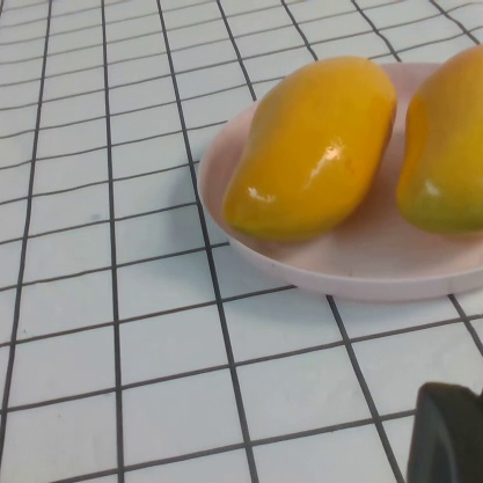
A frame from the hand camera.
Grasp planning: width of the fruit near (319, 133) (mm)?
61 millimeters
